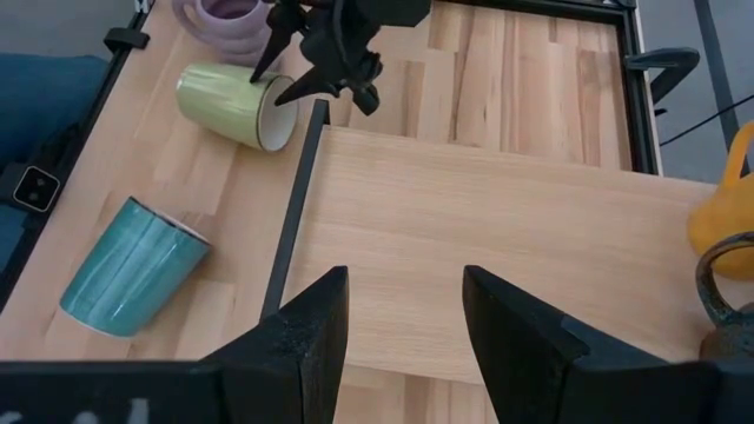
If I tell a helper to swap the pale yellow-green mug at 226,104 with the handle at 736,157, in which direction would they carry the handle across the image, left or right?
left

Sweeping your gaze up the frame from its lower edge, which would you notice first, the handle or the ribbed teal ceramic mug at 147,252?
the ribbed teal ceramic mug

If this photo were flipped top-to-bottom, would the ribbed teal ceramic mug at 147,252 appear to the left or right of the orange mug at 721,218?
left

If the arm carries something sideways from the pale yellow-green mug at 226,104 to the orange mug at 721,218, which direction does it move across the picture, right or left?
right

Splitting the image down the middle, would the right piece hold less or more of the ribbed teal ceramic mug at 147,252 than the left piece?
less

